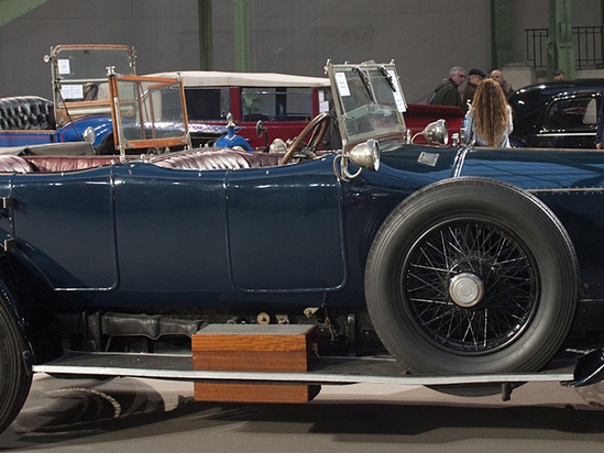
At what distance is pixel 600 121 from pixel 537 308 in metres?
7.49

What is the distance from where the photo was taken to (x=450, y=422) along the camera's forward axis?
5137 millimetres

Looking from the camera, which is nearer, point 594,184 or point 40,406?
point 594,184

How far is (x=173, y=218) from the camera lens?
16.4ft

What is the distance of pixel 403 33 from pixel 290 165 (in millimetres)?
18196

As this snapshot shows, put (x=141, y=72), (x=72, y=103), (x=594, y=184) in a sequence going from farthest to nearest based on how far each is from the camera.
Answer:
(x=141, y=72) > (x=72, y=103) > (x=594, y=184)

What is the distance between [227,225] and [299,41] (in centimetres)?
1758

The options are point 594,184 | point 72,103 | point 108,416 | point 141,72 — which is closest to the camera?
point 594,184

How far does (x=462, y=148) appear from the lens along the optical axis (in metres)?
4.92

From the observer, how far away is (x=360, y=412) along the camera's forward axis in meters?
5.39

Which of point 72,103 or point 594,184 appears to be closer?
point 594,184

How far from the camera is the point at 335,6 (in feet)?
73.0

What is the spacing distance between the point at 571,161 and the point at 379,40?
710 inches

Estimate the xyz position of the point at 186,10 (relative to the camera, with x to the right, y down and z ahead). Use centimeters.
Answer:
(-212, -402, 2160)

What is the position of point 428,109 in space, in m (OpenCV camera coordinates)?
(1.73, -1.60, 15.64)

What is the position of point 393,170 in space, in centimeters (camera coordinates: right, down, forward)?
(38, -23, 483)

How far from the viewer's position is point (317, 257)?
16.0ft

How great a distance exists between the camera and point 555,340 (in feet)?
14.2

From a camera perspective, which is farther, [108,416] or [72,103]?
[72,103]

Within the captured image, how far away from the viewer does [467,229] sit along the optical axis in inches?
177

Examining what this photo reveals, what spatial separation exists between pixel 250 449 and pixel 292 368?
46 cm

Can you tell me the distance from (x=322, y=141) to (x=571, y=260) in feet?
5.40

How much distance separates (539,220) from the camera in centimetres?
433
